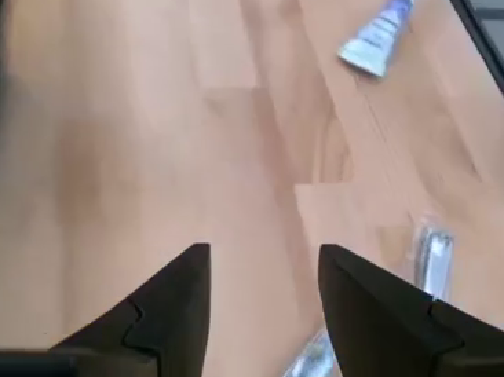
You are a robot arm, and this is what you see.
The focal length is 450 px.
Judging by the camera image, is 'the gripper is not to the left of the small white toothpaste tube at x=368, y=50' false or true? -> False
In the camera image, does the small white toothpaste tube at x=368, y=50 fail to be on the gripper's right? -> No
